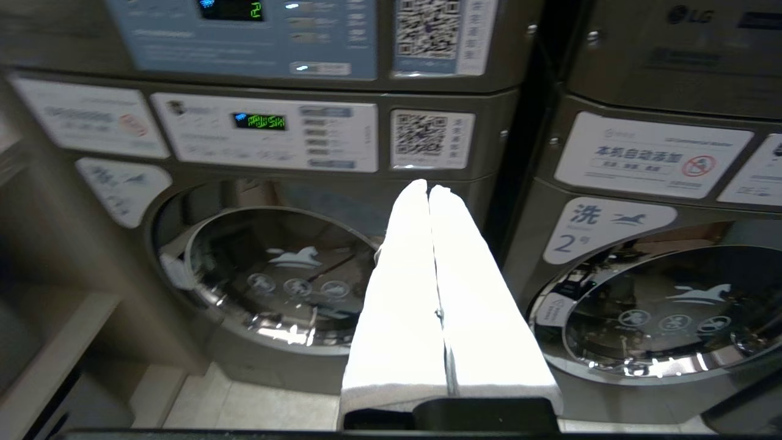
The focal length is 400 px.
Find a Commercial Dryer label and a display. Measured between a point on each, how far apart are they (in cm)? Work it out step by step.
Commercial Dryer label: at (633, 156), depth ~ 48.9 cm
Display: at (245, 120), depth ~ 49.8 cm
Gap across the image ~ 48.1 cm
Depth gap = 49.8 - 48.9 = 0.9 cm
Distance = sqrt(gap across the image**2 + depth gap**2) = sqrt(48.1**2 + 0.9**2) = 48.1 cm
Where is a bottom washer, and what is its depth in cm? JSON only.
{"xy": [644, 280], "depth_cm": 68.3}
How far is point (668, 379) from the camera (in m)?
0.883
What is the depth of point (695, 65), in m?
0.401
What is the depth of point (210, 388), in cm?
117.8
